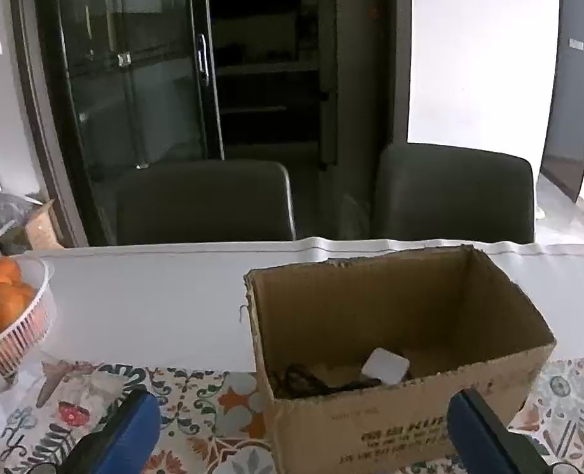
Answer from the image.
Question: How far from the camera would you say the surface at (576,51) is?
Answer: 256.8 cm

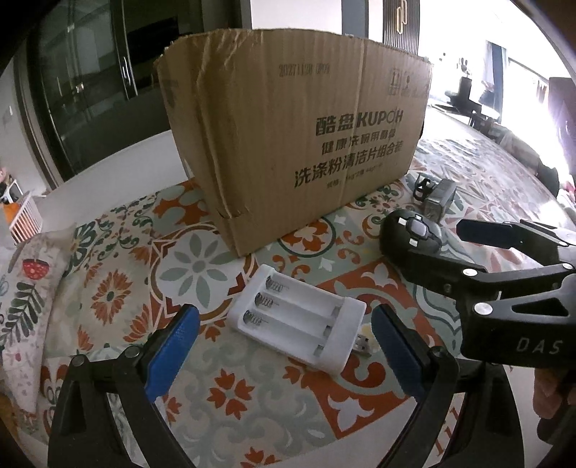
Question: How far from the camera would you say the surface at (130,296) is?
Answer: 14.8 cm

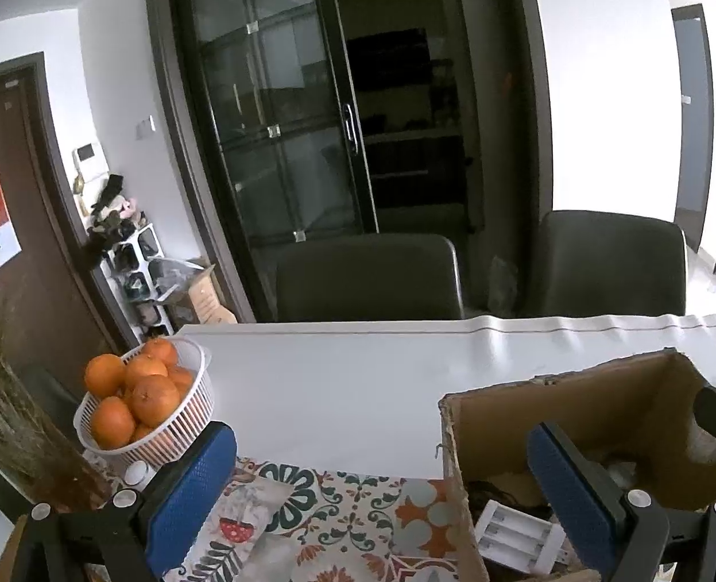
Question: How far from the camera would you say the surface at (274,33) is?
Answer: 116.7 cm

